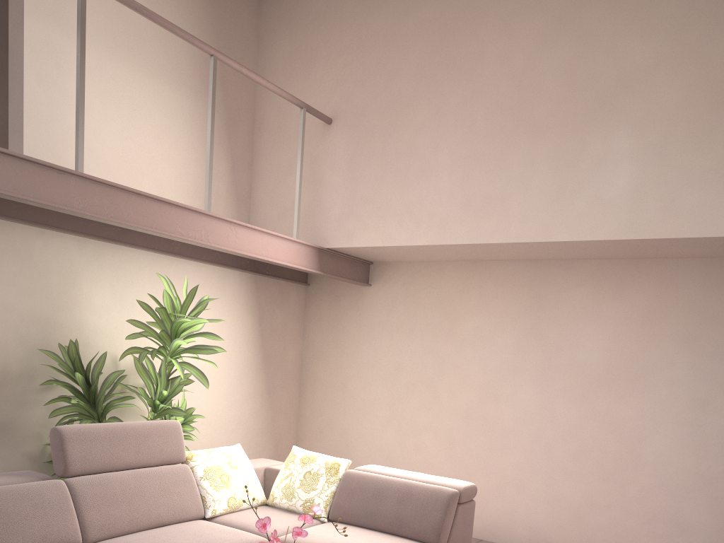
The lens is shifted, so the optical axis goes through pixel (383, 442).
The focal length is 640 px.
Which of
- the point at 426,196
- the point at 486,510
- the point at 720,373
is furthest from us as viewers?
the point at 486,510

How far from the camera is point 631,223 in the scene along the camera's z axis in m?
3.86

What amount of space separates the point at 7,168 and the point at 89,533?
69.8 inches

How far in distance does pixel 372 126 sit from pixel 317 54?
32.3 inches

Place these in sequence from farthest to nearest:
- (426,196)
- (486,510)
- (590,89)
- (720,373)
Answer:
(486,510), (426,196), (720,373), (590,89)

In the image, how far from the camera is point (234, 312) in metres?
5.31

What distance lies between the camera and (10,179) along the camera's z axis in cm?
303

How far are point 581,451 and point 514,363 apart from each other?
85 cm

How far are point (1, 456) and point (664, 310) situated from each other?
14.4 ft

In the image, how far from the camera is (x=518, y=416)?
503 cm

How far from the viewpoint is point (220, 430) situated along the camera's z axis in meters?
5.36

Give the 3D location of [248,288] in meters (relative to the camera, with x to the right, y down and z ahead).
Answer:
(-1.14, -1.30, 5.41)

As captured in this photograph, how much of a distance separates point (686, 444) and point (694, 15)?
2564 millimetres

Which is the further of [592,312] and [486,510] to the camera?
[486,510]

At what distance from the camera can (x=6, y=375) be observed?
3.82m

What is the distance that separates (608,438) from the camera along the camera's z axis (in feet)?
15.3

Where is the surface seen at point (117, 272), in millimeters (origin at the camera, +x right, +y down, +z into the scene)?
(-1811, -1155, 4351)

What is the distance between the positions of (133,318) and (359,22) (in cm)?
275

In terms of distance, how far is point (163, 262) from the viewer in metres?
4.66

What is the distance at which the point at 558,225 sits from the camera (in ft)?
13.4

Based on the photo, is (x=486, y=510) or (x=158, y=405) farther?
(x=486, y=510)

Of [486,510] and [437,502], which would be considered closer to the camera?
[437,502]

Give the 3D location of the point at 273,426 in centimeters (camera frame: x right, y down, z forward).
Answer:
(-102, -15, 591)
